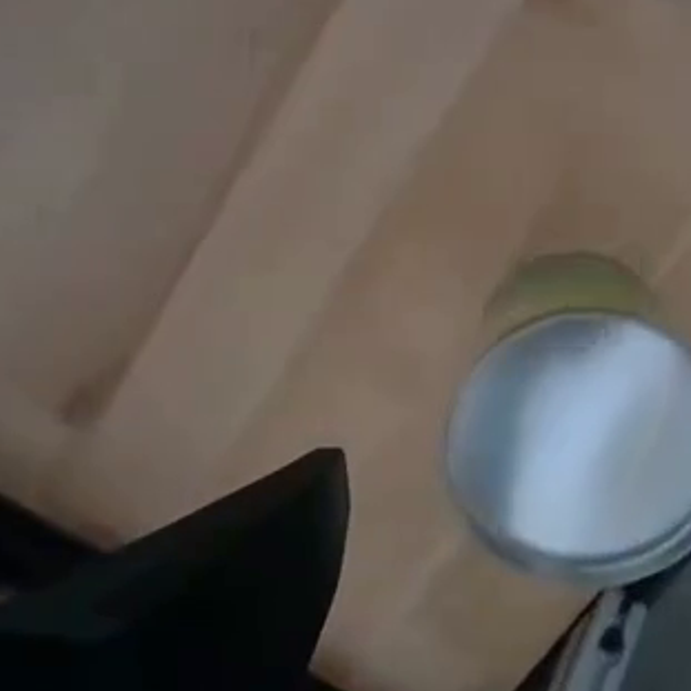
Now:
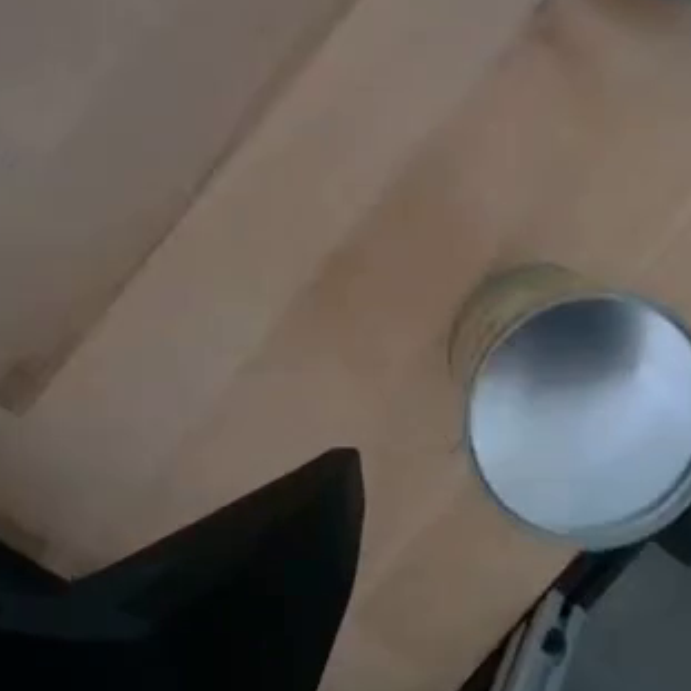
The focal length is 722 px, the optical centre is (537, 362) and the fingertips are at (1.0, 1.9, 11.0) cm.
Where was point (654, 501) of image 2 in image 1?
[670, 533]
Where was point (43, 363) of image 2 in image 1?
[100, 382]
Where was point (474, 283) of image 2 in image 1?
[504, 273]
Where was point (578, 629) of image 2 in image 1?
[639, 627]
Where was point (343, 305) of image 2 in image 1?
[371, 305]
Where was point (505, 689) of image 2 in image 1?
[562, 688]
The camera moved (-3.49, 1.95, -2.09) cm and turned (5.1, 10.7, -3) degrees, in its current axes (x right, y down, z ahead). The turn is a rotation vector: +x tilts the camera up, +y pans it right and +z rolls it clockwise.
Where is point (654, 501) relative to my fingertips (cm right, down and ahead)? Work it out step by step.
In image 1: (670, 533)
Lens distortion: small
Corrected for the turn = (670, 533) rotated by (-5.1, -10.7, 3) degrees = (524, 603)
Parallax in x = 524 - 654 = -130 px
Pixels from centre = 524 - 537 = -13 px
Depth = (focal length · move right - pixels from centre · move ahead) / parallax = (722 · (-3.49) - (-13) · (-2.09)) / (-130) = (-2519.78 - 27.17) / (-130) = -2546.95 / (-130) = 19.6 cm
Right of the camera = (x - centre x) · depth / focal length = (654 - 537) · 19.6 / 722 = 3.2 cm
Down from the camera = (y - centre y) · depth / focal length = (501 - 362) · 19.6 / 722 = 3.8 cm
From the fingertips = (right, down, depth) - fingertips = (3.2, 3.8, 19.6) - (1.0, 1.9, 11.0) = (2.2, 1.9, 8.6) cm
Is that point where the fingertips would close? no
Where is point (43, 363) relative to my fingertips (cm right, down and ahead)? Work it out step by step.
In image 1: (100, 382)
Lens distortion: small
Corrected for the turn = (100, 382) rotated by (-5.1, -10.7, 3) degrees = (-116, 424)
Parallax in x = -116 - 43 = -159 px
Pixels from centre = -116 - 537 = -653 px
Depth = (focal length · move right - pixels from centre · move ahead) / parallax = (722 · (-3.49) - (-653) · (-2.09)) / (-159) = (-2519.78 - 1364.77) / (-159) = -3884.55 / (-159) = 24.4 cm
Right of the camera ≈ -16.9 cm
Down from the camera ≈ 0.0 cm
From the fingertips = (right, down, depth) - fingertips = (-16.9, 0.0, 24.4) - (1.0, 1.9, 11.0) = (-17.9, -1.9, 13.4) cm
Is that point where the fingertips would close? no
